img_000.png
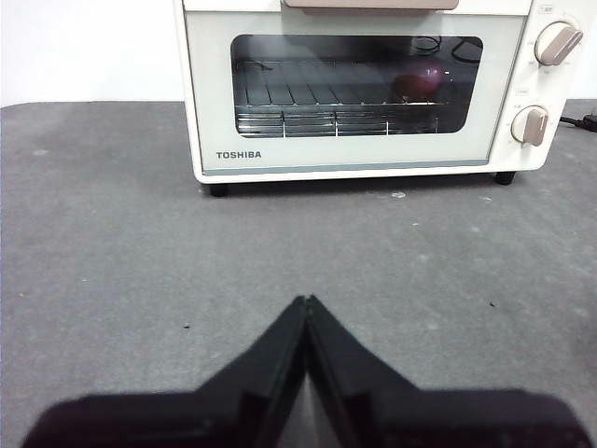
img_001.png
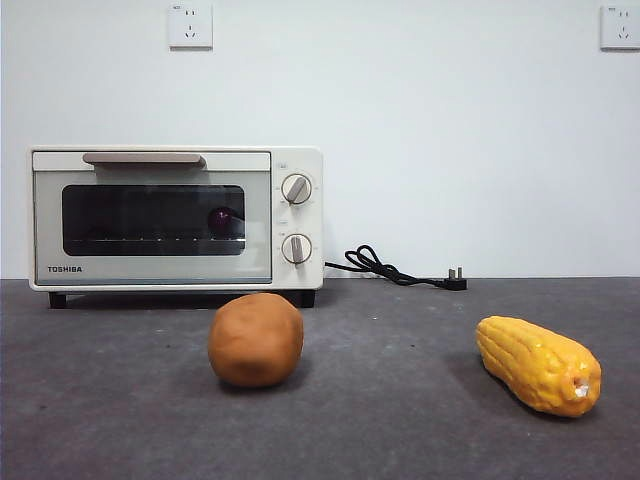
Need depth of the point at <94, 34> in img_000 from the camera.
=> Looks like 655 mm.
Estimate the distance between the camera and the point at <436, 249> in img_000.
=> The camera is 371 mm from the point at <436, 249> in img_000.
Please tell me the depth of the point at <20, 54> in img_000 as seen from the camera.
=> About 656 mm from the camera.
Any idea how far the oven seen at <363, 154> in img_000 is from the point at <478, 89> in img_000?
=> About 120 mm apart.
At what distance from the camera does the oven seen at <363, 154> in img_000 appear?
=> About 418 mm.
